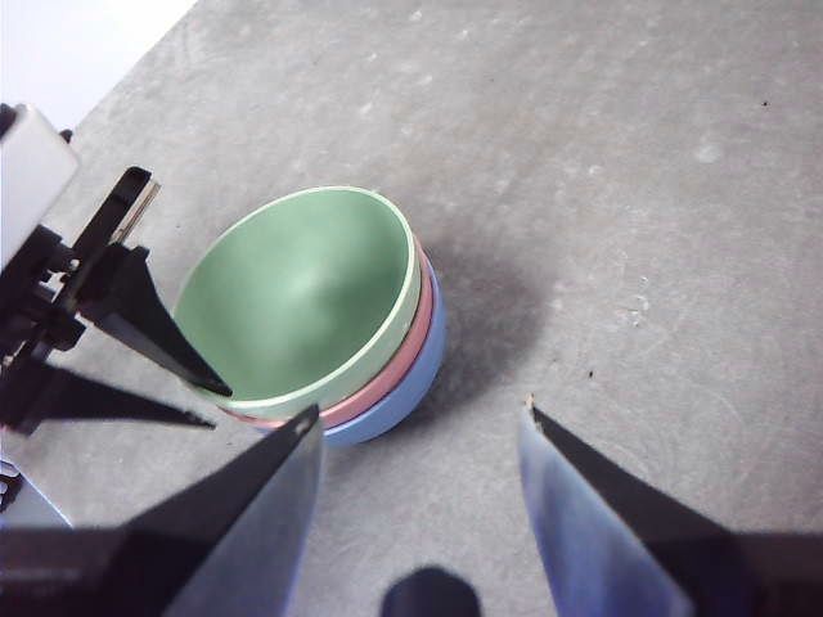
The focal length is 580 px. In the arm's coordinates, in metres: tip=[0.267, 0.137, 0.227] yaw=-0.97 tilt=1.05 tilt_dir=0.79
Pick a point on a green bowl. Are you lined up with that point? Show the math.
Green bowl: pixel (298, 305)
Where the gripper would land if lowered vertically: (543, 604)
Gap right in the picture ≈ -0.141 m
Gap up in the picture ≈ 0.184 m
Picture right, in the arm's axes = (cos(yaw), sin(yaw)) = (cos(-0.97), sin(-0.97)) = (0.565, -0.825)
Picture up, in the arm's axes = (-sin(yaw), cos(yaw)) = (0.825, 0.565)
Move = gap right · picture right + gap up · picture up = -0.141 · (0.565, -0.825) + 0.184 · (0.825, 0.565) = (0.072, 0.220) m
Target = tip + move = (0.267, 0.137) + (0.072, 0.220) = (0.339, 0.357) m
Distance to move = √(0.072² + 0.220²) = 0.231 m
Lined up (within 0.02 m)? 0.231 ≥ 0.02, so no
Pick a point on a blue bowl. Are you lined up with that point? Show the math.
Blue bowl: pixel (399, 404)
Where the gripper would land if lowered vertically: (543, 604)
Gap right in the picture ≈ -0.063 m
Gap up in the picture ≈ 0.094 m
Picture right, in the arm's axes = (cos(yaw), sin(yaw)) = (cos(-0.97), sin(-0.97)) = (0.565, -0.825)
Picture up, in the arm's axes = (-sin(yaw), cos(yaw)) = (0.825, 0.565)
Move = gap right · picture right + gap up · picture up = -0.063 · (0.565, -0.825) + 0.094 · (0.825, 0.565) = (0.042, 0.105) m
Target = tip + move = (0.267, 0.137) + (0.042, 0.105) = (0.309, 0.242) m
Distance to move = √(0.042² + 0.105²) = 0.113 m
Lined up (within 0.02 m)? 0.113 ≥ 0.02, so no
